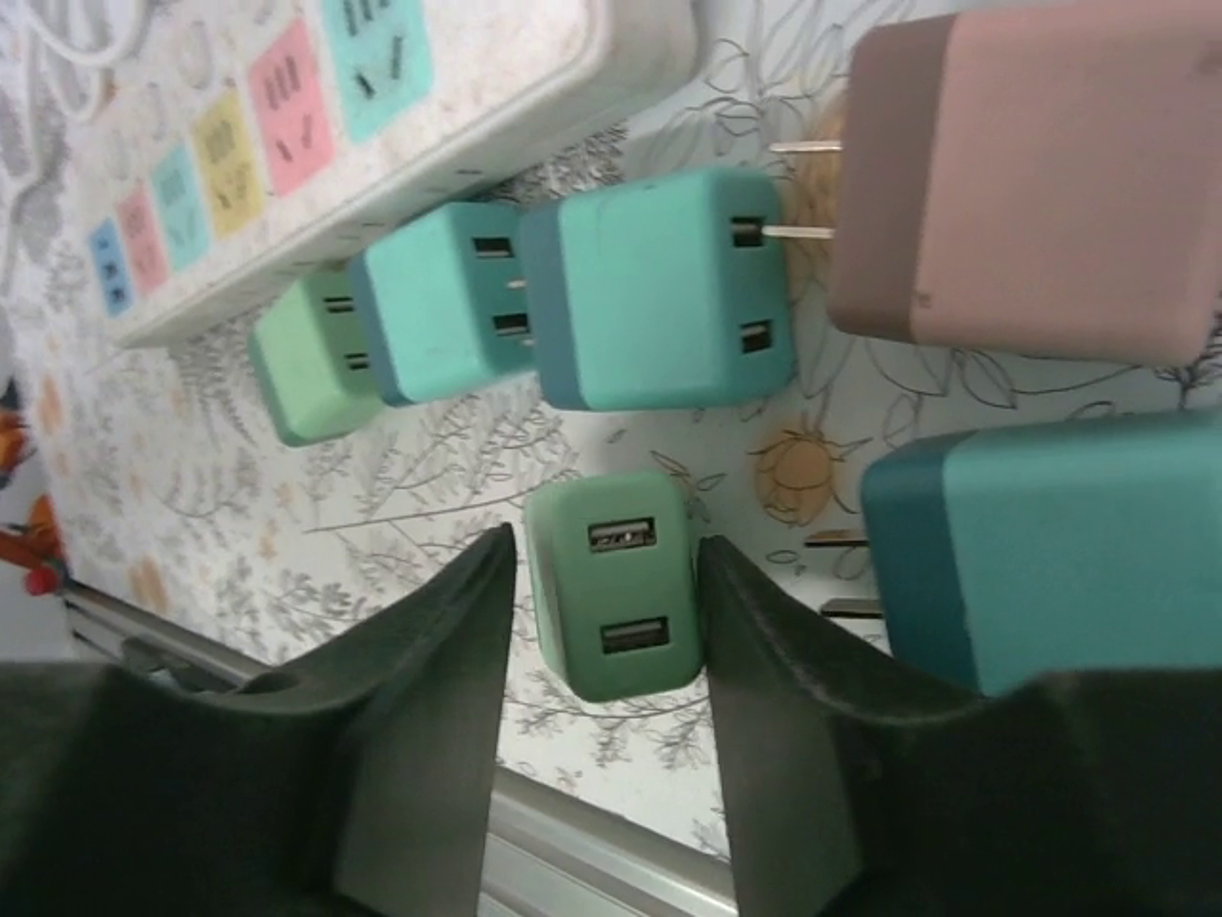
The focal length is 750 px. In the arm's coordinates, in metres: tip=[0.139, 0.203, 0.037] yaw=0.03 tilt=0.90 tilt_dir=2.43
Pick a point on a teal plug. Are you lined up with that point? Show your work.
Teal plug: pixel (608, 545)
Where the gripper would land, going straight down: (606, 552)
Gap right in the picture ≈ 0.010 m
Gap up in the picture ≈ 0.008 m
Picture right, in the arm's axes = (cos(yaw), sin(yaw)) = (cos(0.03), sin(0.03)) = (1.000, 0.030)
Picture up, in the arm's axes = (-sin(yaw), cos(yaw)) = (-0.030, 1.000)
Move = gap right · picture right + gap up · picture up = 0.010 · (1.000, 0.030) + 0.008 · (-0.030, 1.000) = (0.010, 0.008) m
New position = tip + move = (0.139, 0.203) + (0.010, 0.008) = (0.149, 0.211) m
Length of the move = √(0.010² + 0.008²) = 0.013 m
Lined up (within 0.02 m)? 0.013 < 0.02, so yes
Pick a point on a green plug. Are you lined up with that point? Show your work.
Green plug: pixel (308, 348)
Where the gripper would land, going straight down: (606, 552)
Gap right in the picture ≈ -0.116 m
Gap up in the picture ≈ 0.026 m
Picture right, in the arm's axes = (cos(yaw), sin(yaw)) = (cos(0.03), sin(0.03)) = (1.000, 0.030)
Picture up, in the arm's axes = (-sin(yaw), cos(yaw)) = (-0.030, 1.000)
Move = gap right · picture right + gap up · picture up = -0.116 · (1.000, 0.030) + 0.026 · (-0.030, 1.000) = (-0.117, 0.023) m
New position = tip + move = (0.139, 0.203) + (-0.117, 0.023) = (0.022, 0.226) m
Length of the move = √((-0.117)² + 0.023²) = 0.119 m
Lined up (within 0.02 m)? 0.119 ≥ 0.02, so no
